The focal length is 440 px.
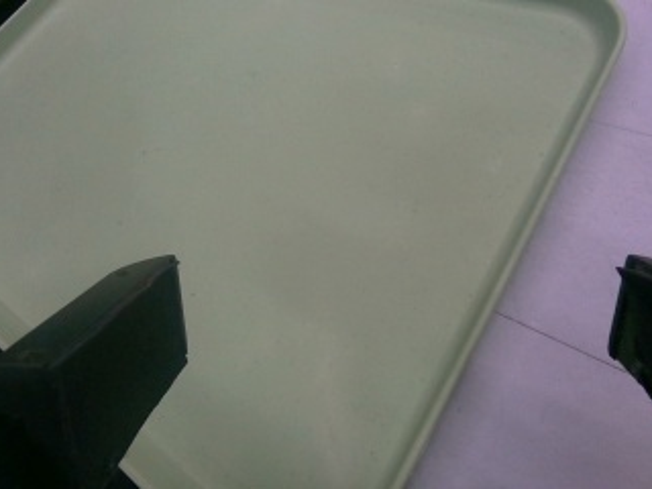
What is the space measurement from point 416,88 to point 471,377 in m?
0.14

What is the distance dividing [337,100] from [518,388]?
0.16m

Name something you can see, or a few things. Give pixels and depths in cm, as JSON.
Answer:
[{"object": "tray", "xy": [534, 204], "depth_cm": 16.9}]

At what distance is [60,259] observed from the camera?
233 millimetres

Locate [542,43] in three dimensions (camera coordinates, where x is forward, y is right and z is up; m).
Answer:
(0.202, 0.103, 0.095)

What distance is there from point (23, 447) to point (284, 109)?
19.8 cm

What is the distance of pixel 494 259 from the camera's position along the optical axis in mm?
169

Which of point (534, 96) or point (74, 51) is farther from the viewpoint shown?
point (74, 51)

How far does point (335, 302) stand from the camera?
7.12 inches

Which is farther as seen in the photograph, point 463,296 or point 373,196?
point 373,196

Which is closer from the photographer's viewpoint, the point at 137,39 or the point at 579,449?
the point at 579,449

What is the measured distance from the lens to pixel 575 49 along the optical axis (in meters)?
0.20

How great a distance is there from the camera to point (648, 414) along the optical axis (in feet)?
0.45

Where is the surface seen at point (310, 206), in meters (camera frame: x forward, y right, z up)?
(0.203, -0.007, 0.017)

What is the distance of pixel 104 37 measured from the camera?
1.011ft

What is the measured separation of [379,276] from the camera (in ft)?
0.59

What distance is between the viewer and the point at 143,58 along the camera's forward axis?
0.936ft

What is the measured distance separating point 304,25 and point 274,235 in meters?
0.13
